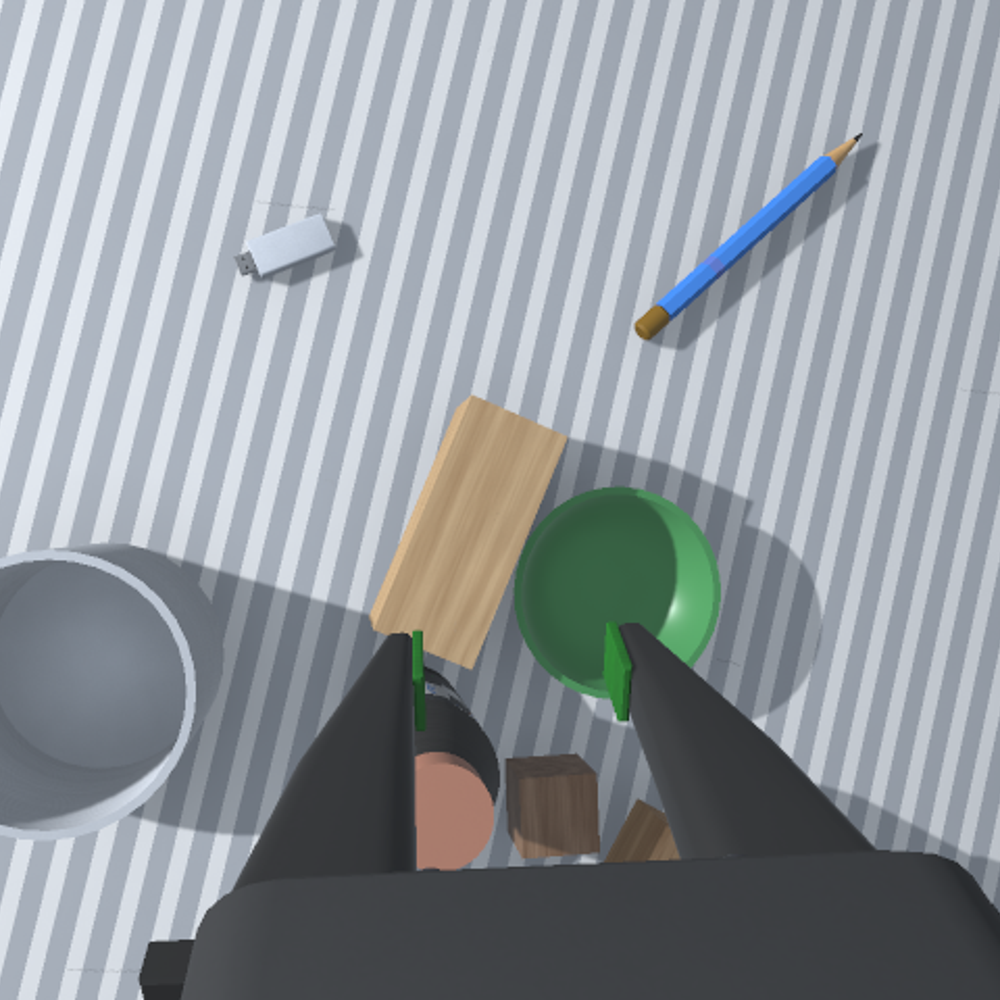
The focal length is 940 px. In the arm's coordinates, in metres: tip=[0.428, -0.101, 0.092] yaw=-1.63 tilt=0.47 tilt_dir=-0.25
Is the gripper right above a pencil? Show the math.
Pencil: at (742, 242)
Spot straight below the gripper: (427, 586)
Gap right in the image ~ 0.141 m
Gap up in the image ~ 0.135 m
Image right, in the arm's axes = (cos(yaw), sin(yaw)) = (cos(-1.63), sin(-1.63)) = (-0.059, -0.998)
Image up, in the arm's axes = (-sin(yaw), cos(yaw)) = (0.998, -0.059)
Move = gap right * image right + gap up * image up = 0.141 * (-0.059, -0.998) + 0.135 * (0.998, -0.059) = (0.126, -0.149) m
New position = tip + move = (0.428, -0.101) + (0.126, -0.149) = (0.554, -0.250) m
Distance to move = sqrt(0.126**2 + (-0.149)**2) = 0.195 m
Lined up (within 0.02 m)? 0.195 >= 0.02, so no
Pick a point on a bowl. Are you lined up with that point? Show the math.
Bowl: at (613, 580)
Spot straight below the gripper: (427, 586)
Gap right in the image ~ 0.081 m
Gap up in the image ~ -0.004 m
Image right, in the arm's axes = (cos(yaw), sin(yaw)) = (cos(-1.63), sin(-1.63)) = (-0.059, -0.998)
Image up, in the arm's axes = (-sin(yaw), cos(yaw)) = (0.998, -0.059)
Move = gap right * image right + gap up * image up = 0.081 * (-0.059, -0.998) + (-0.004) * (0.998, -0.059) = (-0.009, -0.081) m
New position = tip + move = (0.428, -0.101) + (-0.009, -0.081) = (0.419, -0.182) m
Distance to move = sqrt((-0.009)**2 + (-0.081)**2) = 0.081 m
Lined up (within 0.02 m)? 0.081 >= 0.02, so no
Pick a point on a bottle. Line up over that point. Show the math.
Bottle: at (451, 780)
Spot straight below the gripper: (427, 586)
Gap right in the image ~ -0.003 m
Gap up in the image ~ -0.047 m
Image right, in the arm's axes = (cos(yaw), sin(yaw)) = (cos(-1.63), sin(-1.63)) = (-0.059, -0.998)
Image up, in the arm's axes = (-sin(yaw), cos(yaw)) = (0.998, -0.059)
Move = gap right * image right + gap up * image up = -0.003 * (-0.059, -0.998) + (-0.047) * (0.998, -0.059) = (-0.047, 0.006) m
New position = tip + move = (0.428, -0.101) + (-0.047, 0.006) = (0.381, -0.095) m
Distance to move = sqrt((-0.047)**2 + 0.006**2) = 0.047 m
Lined up already (within 0.02 m)? 0.047 >= 0.02, so no
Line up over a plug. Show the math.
Plug: at (286, 248)
Spot straight below the gripper: (427, 586)
Gap right in the image ~ -0.048 m
Gap up in the image ~ 0.134 m
Image right, in the arm's axes = (cos(yaw), sin(yaw)) = (cos(-1.63), sin(-1.63)) = (-0.059, -0.998)
Image up, in the arm's axes = (-sin(yaw), cos(yaw)) = (0.998, -0.059)
Move = gap right * image right + gap up * image up = -0.048 * (-0.059, -0.998) + 0.134 * (0.998, -0.059) = (0.137, 0.040) m
New position = tip + move = (0.428, -0.101) + (0.137, 0.040) = (0.565, -0.061) m
Distance to move = sqrt(0.137**2 + 0.040**2) = 0.143 m
Lined up already (within 0.02 m)? 0.143 >= 0.02, so no
